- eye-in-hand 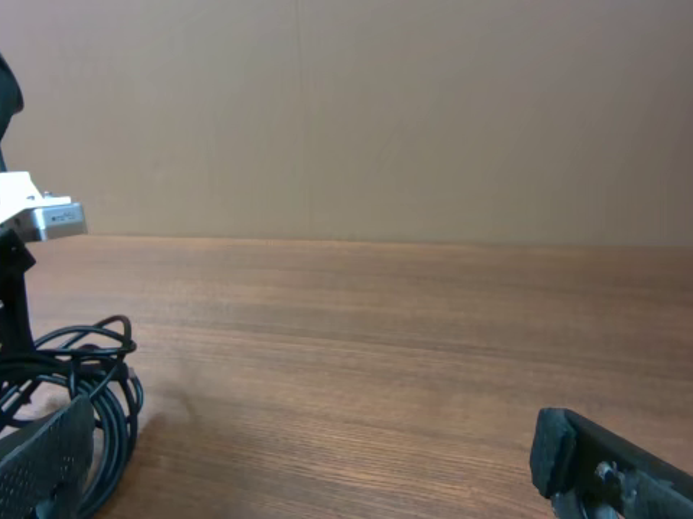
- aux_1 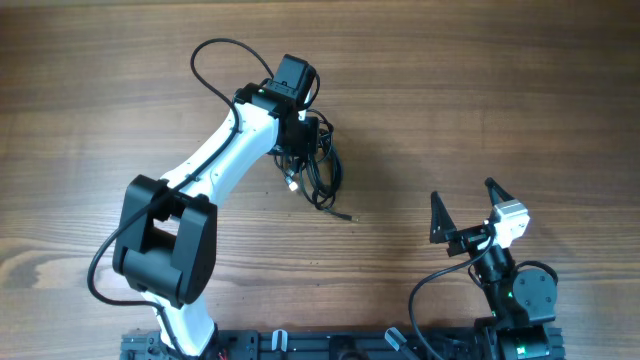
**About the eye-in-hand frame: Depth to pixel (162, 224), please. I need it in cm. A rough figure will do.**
72 cm

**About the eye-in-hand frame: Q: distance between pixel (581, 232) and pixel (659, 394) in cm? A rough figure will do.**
27 cm

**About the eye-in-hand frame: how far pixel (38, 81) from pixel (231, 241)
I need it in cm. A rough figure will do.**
37 cm

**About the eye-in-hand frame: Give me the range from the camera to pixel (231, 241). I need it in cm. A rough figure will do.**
68 cm

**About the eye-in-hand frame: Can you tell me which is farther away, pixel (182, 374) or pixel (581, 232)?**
Pixel (581, 232)

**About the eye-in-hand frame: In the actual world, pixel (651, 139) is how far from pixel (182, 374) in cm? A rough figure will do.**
55 cm

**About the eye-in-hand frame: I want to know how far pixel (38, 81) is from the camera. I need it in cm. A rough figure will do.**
65 cm

